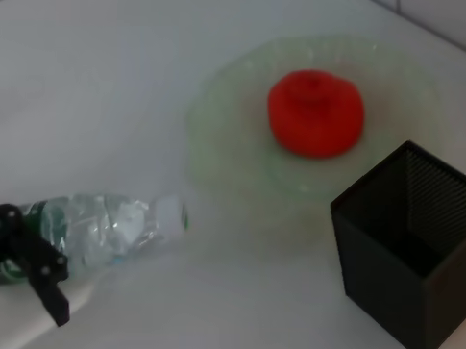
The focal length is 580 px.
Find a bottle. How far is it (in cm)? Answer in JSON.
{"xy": [95, 229], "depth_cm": 43.6}
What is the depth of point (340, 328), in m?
0.400
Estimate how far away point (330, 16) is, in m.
0.668
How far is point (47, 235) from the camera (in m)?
0.426
